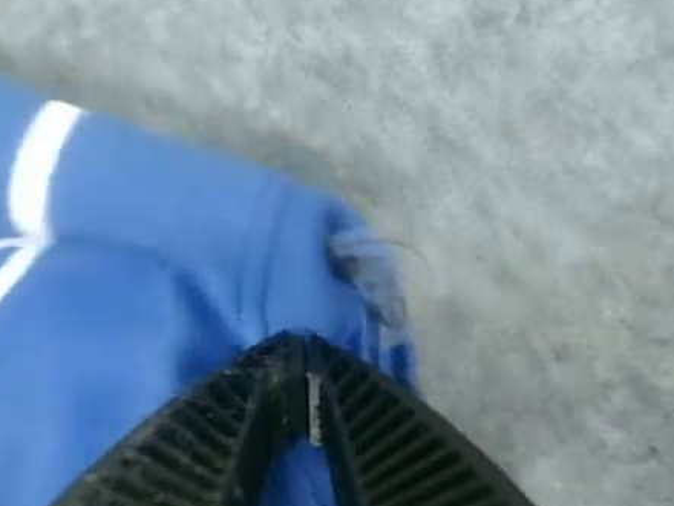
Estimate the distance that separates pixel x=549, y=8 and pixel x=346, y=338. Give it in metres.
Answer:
0.068 metres
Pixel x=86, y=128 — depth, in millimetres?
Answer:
119 millimetres
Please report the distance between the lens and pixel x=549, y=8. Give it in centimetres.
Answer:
12.1 centimetres
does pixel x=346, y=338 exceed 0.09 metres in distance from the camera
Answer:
yep
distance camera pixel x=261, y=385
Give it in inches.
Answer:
4.5 inches
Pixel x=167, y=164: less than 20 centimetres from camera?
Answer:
yep
